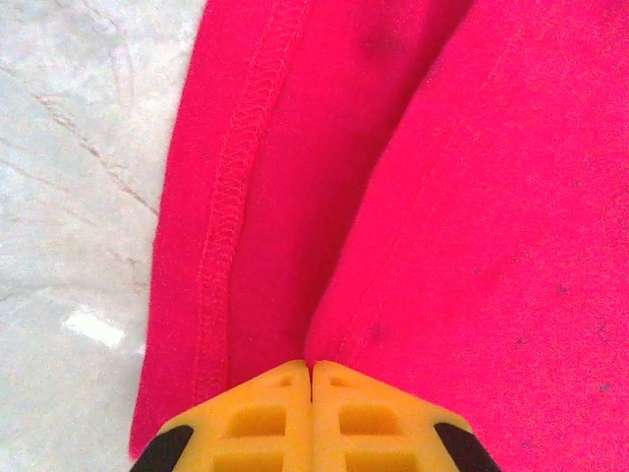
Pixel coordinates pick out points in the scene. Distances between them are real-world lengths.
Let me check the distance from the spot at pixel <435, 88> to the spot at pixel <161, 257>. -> About 3.2 inches.
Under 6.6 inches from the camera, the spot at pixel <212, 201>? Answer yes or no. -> Yes.
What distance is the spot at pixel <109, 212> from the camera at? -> The spot at pixel <109, 212> sits about 3.8 inches away.
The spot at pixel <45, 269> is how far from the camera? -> 3.8 inches, roughly.
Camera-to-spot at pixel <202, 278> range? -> Somewhere near 3.9 inches.
